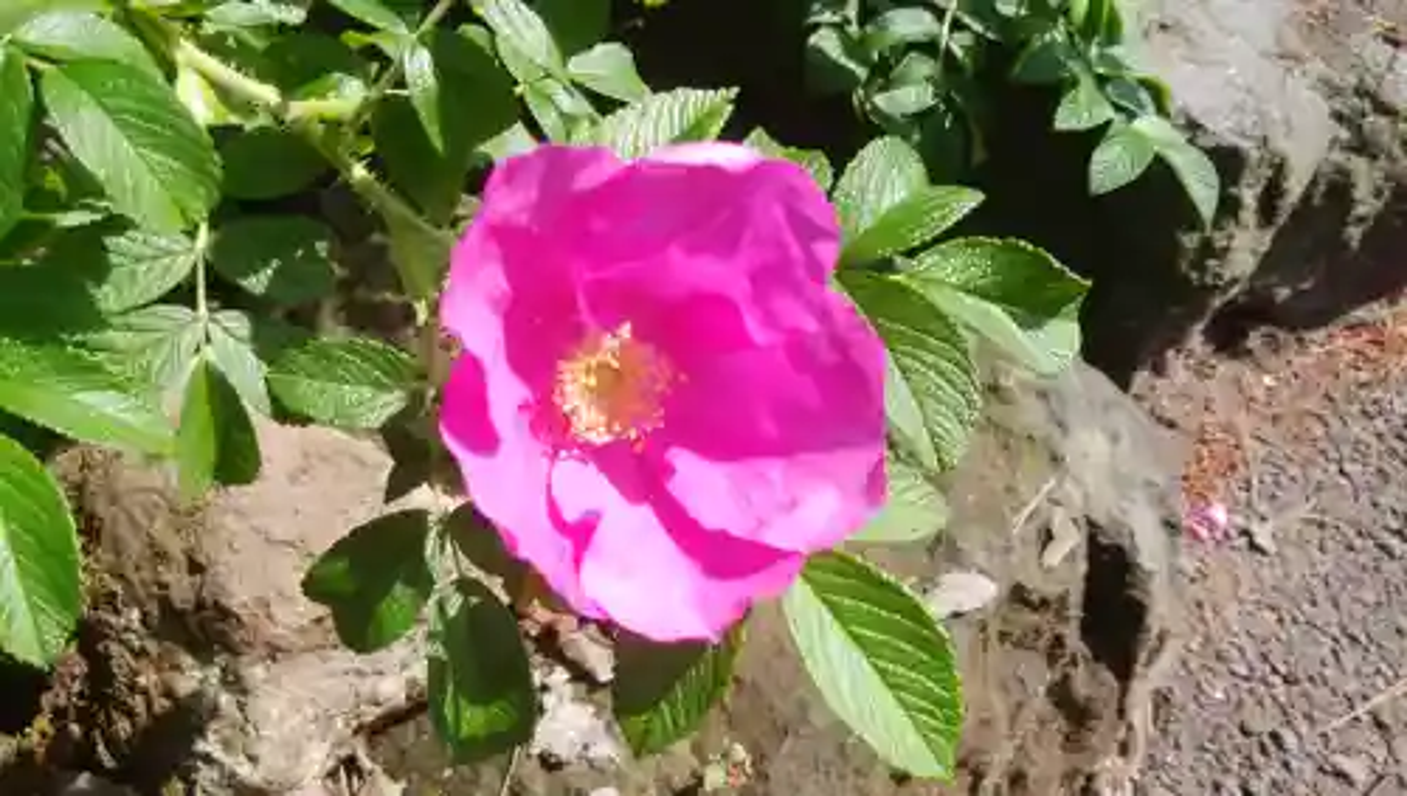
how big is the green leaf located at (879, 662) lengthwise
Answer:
45 mm, roughly.
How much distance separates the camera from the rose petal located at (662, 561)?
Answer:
Roughly 523 mm from the viewpoint.
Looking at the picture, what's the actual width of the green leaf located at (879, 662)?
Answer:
It's about 23 mm across.
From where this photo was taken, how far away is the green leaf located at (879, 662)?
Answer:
549 mm from the camera.
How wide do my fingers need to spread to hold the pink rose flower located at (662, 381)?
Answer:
82 mm or so.
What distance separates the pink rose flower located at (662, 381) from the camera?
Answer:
Estimated at 540 mm.
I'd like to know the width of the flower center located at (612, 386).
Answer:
About 19 mm.
